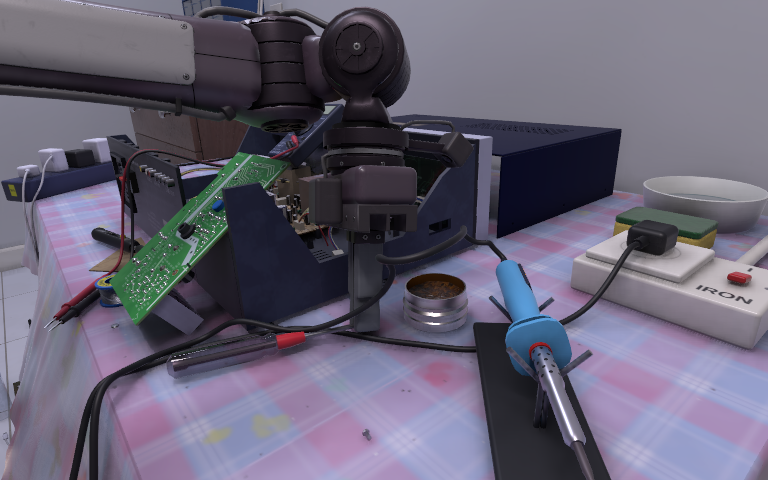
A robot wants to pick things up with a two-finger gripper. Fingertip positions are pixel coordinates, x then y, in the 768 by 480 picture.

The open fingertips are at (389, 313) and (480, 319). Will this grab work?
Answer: Yes

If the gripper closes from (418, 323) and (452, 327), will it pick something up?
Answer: No

